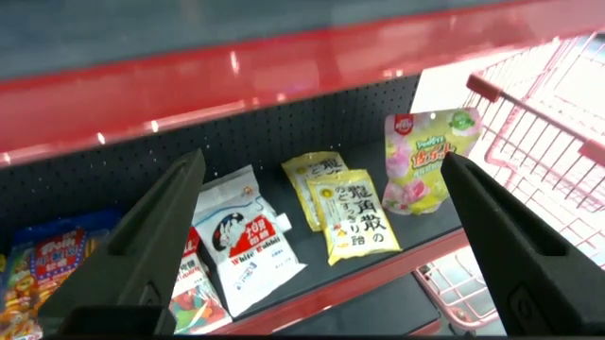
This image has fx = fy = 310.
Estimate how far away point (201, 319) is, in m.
0.460
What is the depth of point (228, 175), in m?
0.616
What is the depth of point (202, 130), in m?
0.564
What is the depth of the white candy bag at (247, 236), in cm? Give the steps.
Actual size ≈ 13.4 cm
Endpoints: (210, 254), (282, 220)
Size in the image = √((282 - 210)² + (254 - 220)²) = 80 px
Depth = focal length × actual size / size in the image = 310 × 13.4 / 80 = 51.9 cm
